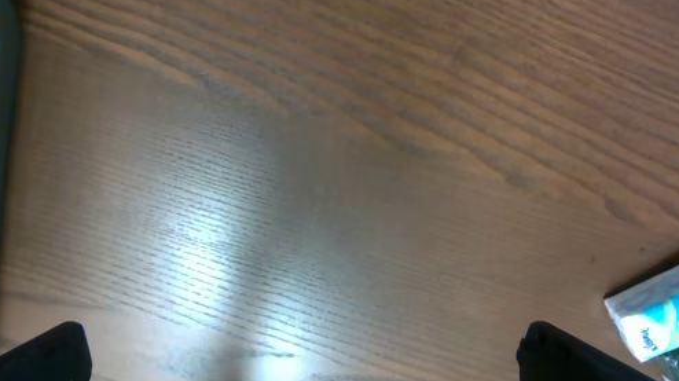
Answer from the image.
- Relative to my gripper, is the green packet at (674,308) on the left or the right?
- Right, I think.
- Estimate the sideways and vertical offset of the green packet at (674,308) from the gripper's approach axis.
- Go 27.6 centimetres to the right and 14.9 centimetres down.
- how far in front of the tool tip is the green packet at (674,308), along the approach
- It's 18.4 centimetres.
